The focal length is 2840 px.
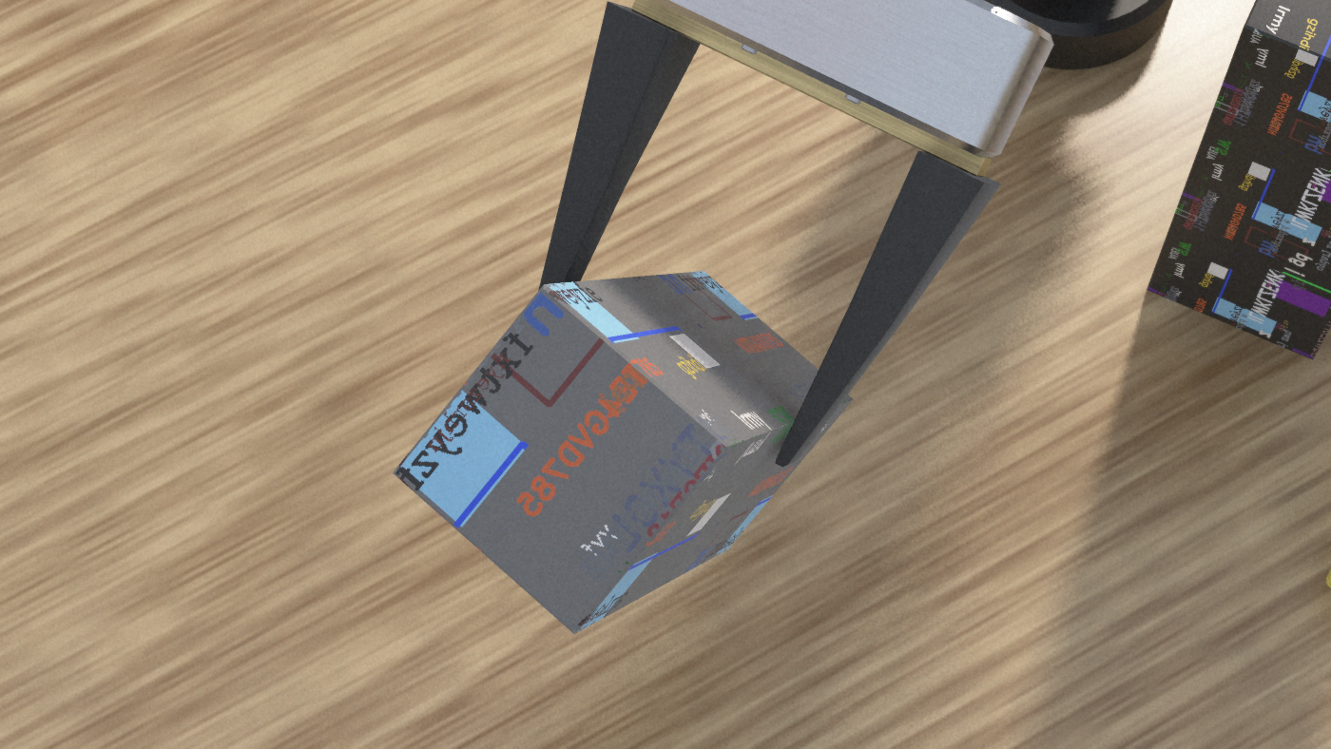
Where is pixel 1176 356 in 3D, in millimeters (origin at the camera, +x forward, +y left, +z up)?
(1117, -201, 7)

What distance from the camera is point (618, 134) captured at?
843 mm

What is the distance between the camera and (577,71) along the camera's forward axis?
1168 millimetres

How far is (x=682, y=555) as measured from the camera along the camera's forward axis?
0.85 meters

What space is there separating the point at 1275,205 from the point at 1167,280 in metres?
0.09

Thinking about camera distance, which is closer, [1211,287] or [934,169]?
[934,169]

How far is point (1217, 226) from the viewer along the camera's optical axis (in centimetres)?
105.8

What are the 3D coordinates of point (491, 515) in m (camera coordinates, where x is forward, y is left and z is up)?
(0.769, 0.047, -0.038)

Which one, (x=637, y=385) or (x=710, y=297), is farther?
(x=710, y=297)

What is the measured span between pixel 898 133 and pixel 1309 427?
0.34 m

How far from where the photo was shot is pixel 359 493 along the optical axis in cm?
109.6

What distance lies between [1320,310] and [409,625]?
36.6 centimetres

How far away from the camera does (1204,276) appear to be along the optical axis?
1.10 metres

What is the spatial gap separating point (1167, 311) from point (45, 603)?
45.2 cm

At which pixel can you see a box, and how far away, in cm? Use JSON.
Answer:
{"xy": [615, 438], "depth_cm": 76.0}

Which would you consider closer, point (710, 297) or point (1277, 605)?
point (710, 297)

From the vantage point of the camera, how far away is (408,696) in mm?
1064

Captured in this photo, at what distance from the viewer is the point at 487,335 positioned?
112.2cm
